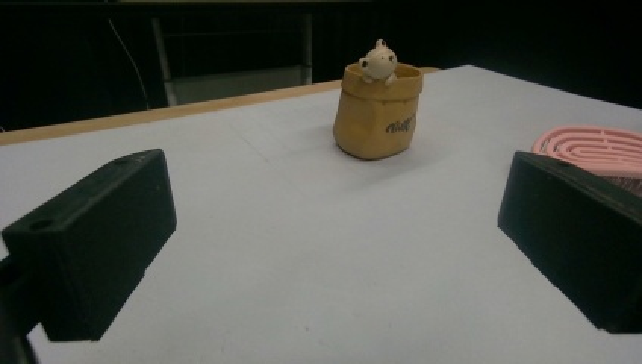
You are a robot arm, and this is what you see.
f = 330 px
the spot at (167, 43) distance from lens: 1494 mm
viewer distance to the spot at (359, 41): 1898 mm
more distant of the spot at (205, 340) / the spot at (167, 123): the spot at (167, 123)
depth reading for the spot at (338, 28): 1821 mm
depth to the spot at (424, 260): 213 mm
distance from the spot at (167, 123) to the spot at (350, 258): 290 mm
viewer distance to the spot at (350, 258): 213 mm
